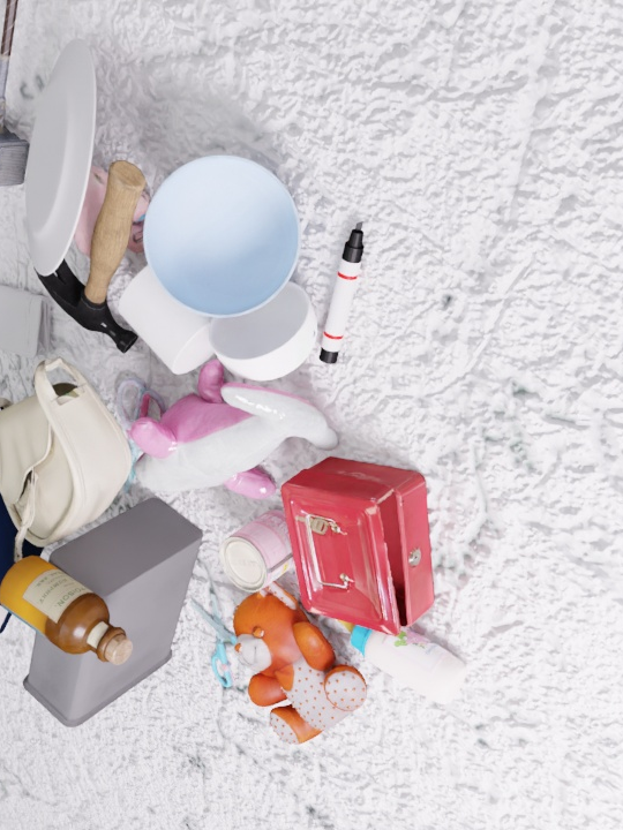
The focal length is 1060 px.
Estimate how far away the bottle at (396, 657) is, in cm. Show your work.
Endpoints: (341, 621), (461, 688)
Physical size ~ 14.1 cm
Size in pixels = sqrt((461 - 341)**2 + (688 - 621)**2) = 137 px
Distance = focal length * physical size / size in pixels = 1060 * 14.1 / 137 = 109.1 cm
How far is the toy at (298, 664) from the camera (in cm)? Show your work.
Endpoints: (241, 601), (335, 724)
Physical size ~ 17.2 cm
Size in pixels = sqrt((335 - 241)**2 + (724 - 601)**2) = 155 px
Distance = focal length * physical size / size in pixels = 1060 * 17.2 / 155 = 117.6 cm
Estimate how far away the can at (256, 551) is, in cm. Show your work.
Endpoints: (224, 573), (289, 535)
Physical size ~ 8.2 cm
Size in pixels = sqrt((289 - 224)**2 + (573 - 535)**2) = 75 px
Distance = focal length * physical size / size in pixels = 1060 * 8.2 / 75 = 115.9 cm
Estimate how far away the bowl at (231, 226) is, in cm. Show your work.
Endpoints: (221, 155), (221, 317)
Physical size ~ 15.6 cm
Size in pixels = 317 - 155 = 162 px
Distance = focal length * physical size / size in pixels = 1060 * 15.6 / 162 = 102.1 cm
